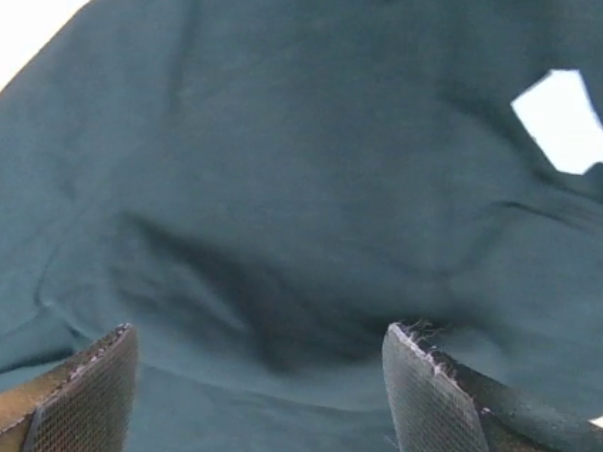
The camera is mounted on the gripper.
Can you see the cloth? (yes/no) yes
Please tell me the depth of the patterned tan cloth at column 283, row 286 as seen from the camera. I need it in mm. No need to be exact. I can't tell, because I don't see any patterned tan cloth.
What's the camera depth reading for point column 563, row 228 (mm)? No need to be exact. roughly 227mm
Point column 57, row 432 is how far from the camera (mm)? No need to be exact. roughly 88mm
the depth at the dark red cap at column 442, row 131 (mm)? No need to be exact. I can't see the dark red cap here.
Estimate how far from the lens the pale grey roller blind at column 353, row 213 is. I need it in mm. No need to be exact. I can't see the pale grey roller blind here.
